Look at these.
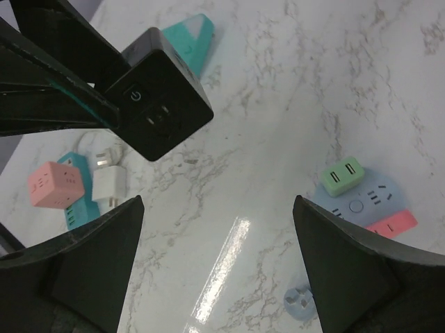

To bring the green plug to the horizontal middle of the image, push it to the left.
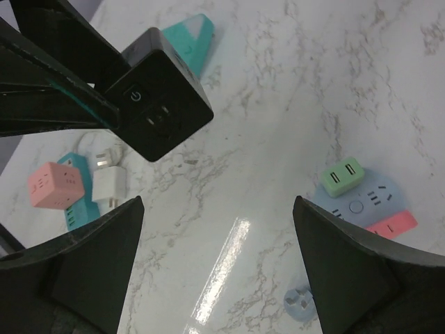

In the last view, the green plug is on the right.
